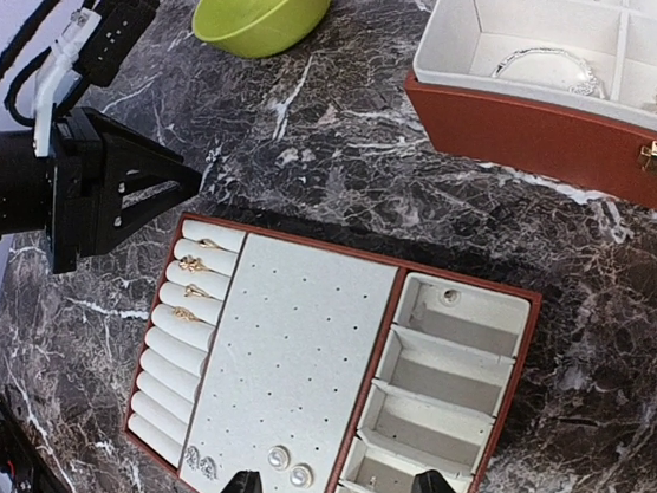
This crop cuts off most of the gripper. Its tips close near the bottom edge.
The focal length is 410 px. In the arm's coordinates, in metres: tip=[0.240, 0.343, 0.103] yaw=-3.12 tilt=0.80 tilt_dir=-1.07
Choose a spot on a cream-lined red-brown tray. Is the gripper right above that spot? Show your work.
Cream-lined red-brown tray: pixel (337, 371)
Spot straight below the gripper: (419, 442)
Offset right in the picture ≈ -0.032 m
Offset up in the picture ≈ 0.033 m
Picture right, in the arm's axes = (cos(yaw), sin(yaw)) = (cos(-3.12), sin(-3.12)) = (-1.000, -0.022)
Picture up, in the arm's axes = (-sin(yaw), cos(yaw)) = (0.022, -1.000)
Move = offset right * picture right + offset up * picture up = -0.032 * (-1.000, -0.022) + 0.033 * (0.022, -1.000) = (0.033, -0.032) m
Target = tip + move = (0.240, 0.343) + (0.033, -0.032) = (0.273, 0.311) m
Length of the move = sqrt(0.033^2 + (-0.032)^2) = 0.046 m
Lined up (within 0.02 m)? 0.046 >= 0.02, so no
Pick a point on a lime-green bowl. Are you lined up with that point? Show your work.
Lime-green bowl: pixel (247, 28)
Spot straight below the gripper: (419, 442)
Offset right in the picture ≈ -0.078 m
Offset up in the picture ≈ 0.236 m
Picture right, in the arm's axes = (cos(yaw), sin(yaw)) = (cos(-3.12), sin(-3.12)) = (-1.000, -0.022)
Picture up, in the arm's axes = (-sin(yaw), cos(yaw)) = (0.022, -1.000)
Move = offset right * picture right + offset up * picture up = -0.078 * (-1.000, -0.022) + 0.236 * (0.022, -1.000) = (0.083, -0.234) m
Target = tip + move = (0.240, 0.343) + (0.083, -0.234) = (0.323, 0.109) m
Length of the move = sqrt(0.083^2 + (-0.234)^2) = 0.248 m
Lined up (within 0.02 m)? 0.248 >= 0.02, so no
